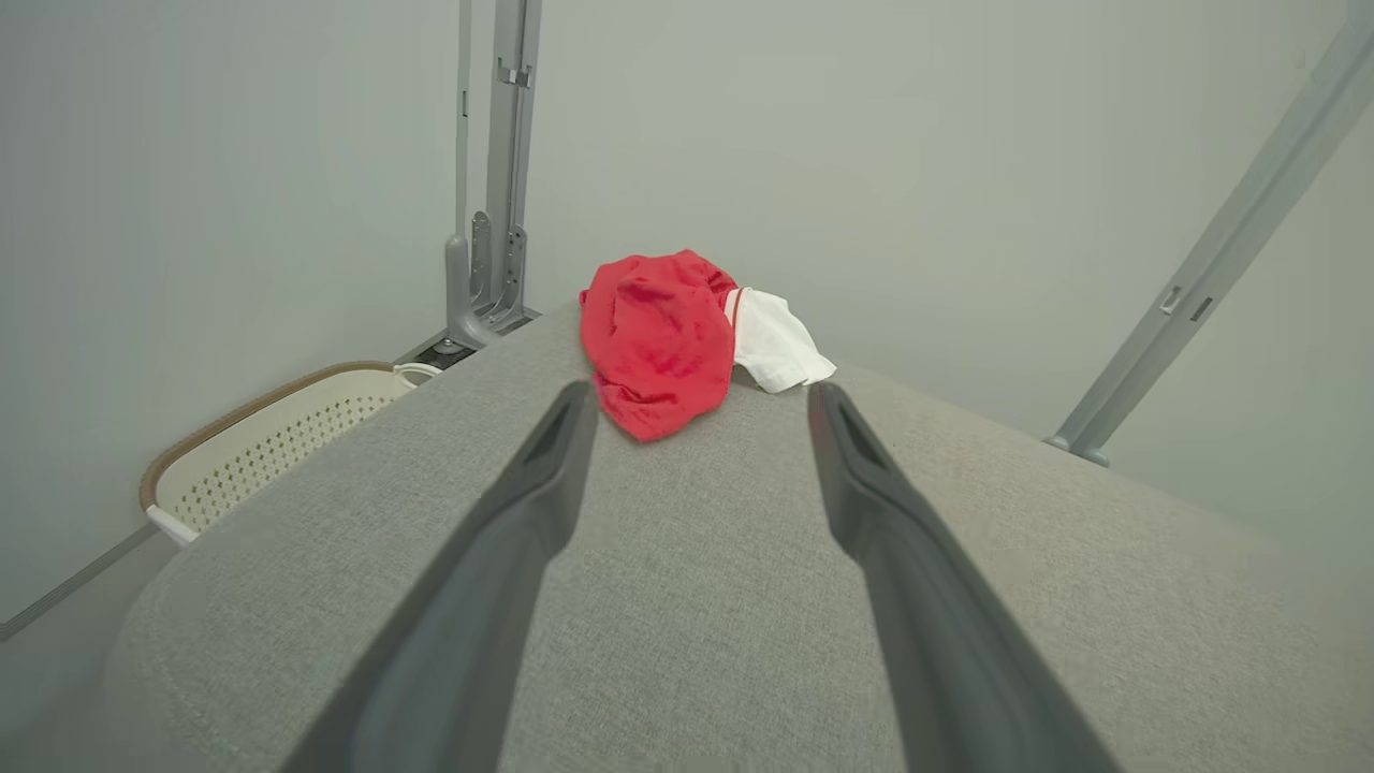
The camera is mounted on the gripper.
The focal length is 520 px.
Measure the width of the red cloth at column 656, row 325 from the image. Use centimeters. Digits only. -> 11.3
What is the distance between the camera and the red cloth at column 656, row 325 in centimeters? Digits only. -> 40.2
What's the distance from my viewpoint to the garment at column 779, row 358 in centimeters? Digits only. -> 42.6
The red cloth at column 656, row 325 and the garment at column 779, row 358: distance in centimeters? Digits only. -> 10.5
